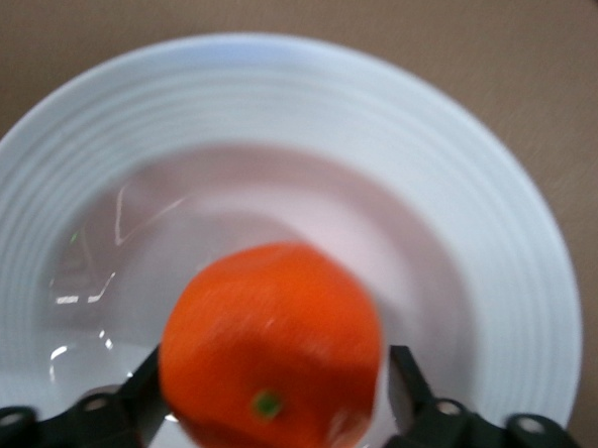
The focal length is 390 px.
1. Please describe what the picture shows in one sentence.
The picture shows a round orange fruit on a pale, glossy plate between two black gripper fingers, with a plain brown surface beneath.
2. The orange at (271, 344) is how far from the camera? Report lengths in centimeters.
approx. 11 cm
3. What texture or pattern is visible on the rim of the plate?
The rim of the plate has concentric circular ridges.
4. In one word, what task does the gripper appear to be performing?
Grasping
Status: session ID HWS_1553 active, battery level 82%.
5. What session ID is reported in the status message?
The reported session ID is HWS_1553.
